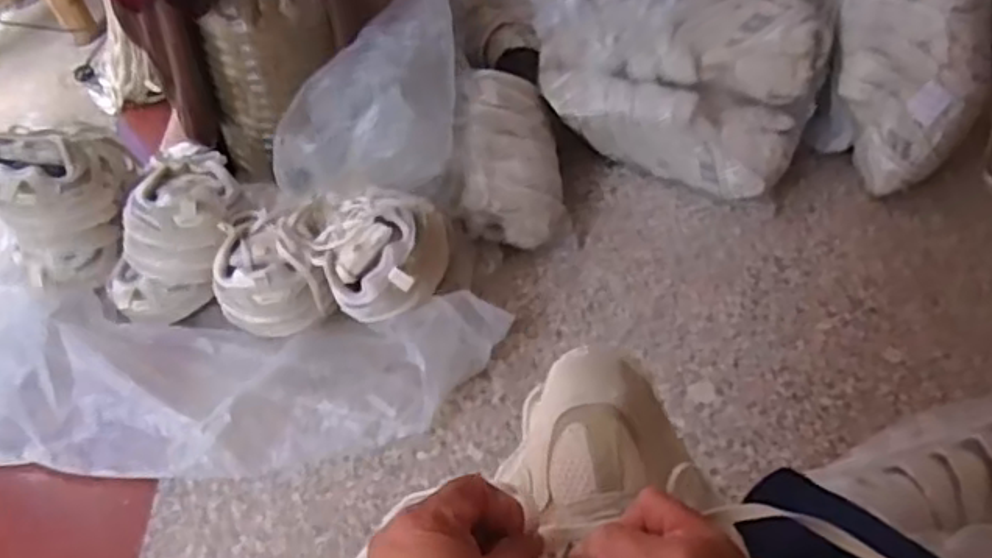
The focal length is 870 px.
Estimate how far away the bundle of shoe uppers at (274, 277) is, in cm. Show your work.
Opposite edges: (276, 205), (276, 338)
Actual size: about 16.1 cm
Size in pixels = 338 - 205 = 133 px
Depth = focal length * actual size / size in pixels = 870 * 16.1 / 133 = 105.3 cm
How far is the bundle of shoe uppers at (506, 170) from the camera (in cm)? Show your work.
Opposite edges: (517, 76), (510, 245)
Actual size: about 23.4 cm
Size in pixels = sqrt((517 - 510)^2 + (245 - 76)^2) = 169 px
Depth = focal length * actual size / size in pixels = 870 * 23.4 / 169 = 120.5 cm
